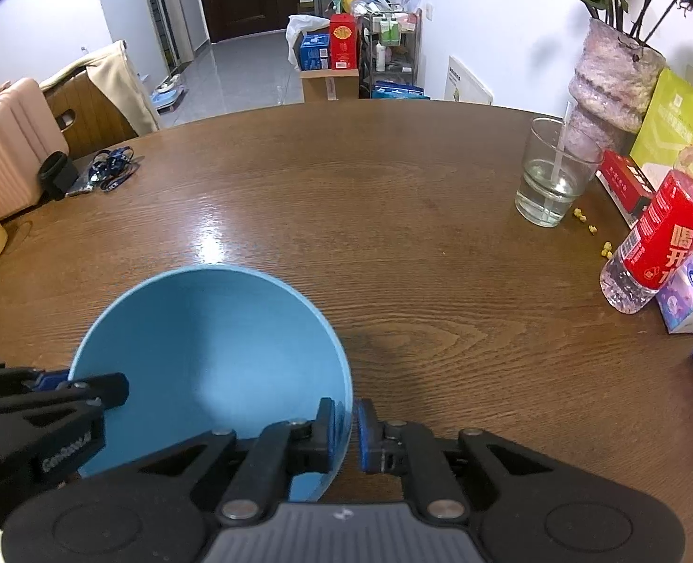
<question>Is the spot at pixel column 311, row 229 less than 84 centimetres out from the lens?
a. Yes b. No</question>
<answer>a</answer>
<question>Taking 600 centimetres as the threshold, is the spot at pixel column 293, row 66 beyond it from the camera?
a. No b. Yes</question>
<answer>a</answer>
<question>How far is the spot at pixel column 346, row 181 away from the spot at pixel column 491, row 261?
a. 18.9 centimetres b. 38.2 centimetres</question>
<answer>a</answer>
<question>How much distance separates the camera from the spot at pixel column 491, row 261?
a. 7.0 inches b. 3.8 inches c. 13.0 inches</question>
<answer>c</answer>
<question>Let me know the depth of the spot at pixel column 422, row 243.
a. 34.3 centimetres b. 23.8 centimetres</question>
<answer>a</answer>
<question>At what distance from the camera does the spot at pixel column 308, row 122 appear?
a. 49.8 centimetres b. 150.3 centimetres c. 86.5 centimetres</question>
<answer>a</answer>
